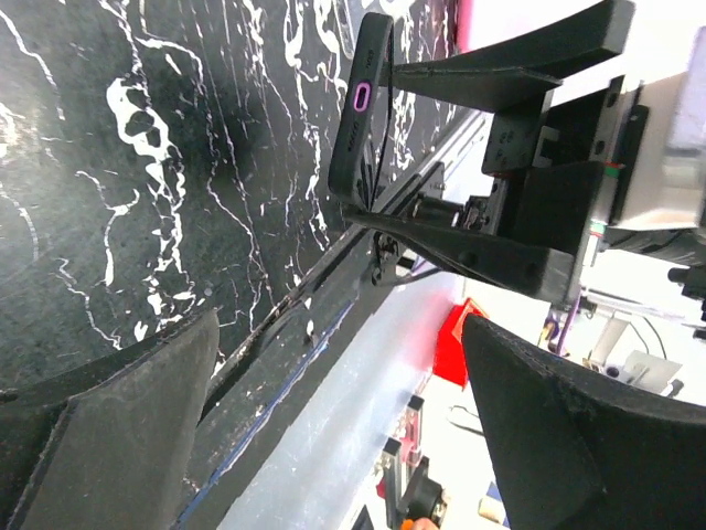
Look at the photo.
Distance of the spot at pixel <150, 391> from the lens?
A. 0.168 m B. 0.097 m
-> B
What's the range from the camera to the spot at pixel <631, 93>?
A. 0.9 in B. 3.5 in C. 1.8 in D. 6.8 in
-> D
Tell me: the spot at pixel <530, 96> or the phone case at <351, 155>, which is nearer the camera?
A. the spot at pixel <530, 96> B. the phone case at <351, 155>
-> B
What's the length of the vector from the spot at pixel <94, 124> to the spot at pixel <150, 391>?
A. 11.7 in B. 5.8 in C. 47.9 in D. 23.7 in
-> B
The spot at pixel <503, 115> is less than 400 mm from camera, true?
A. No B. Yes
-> B
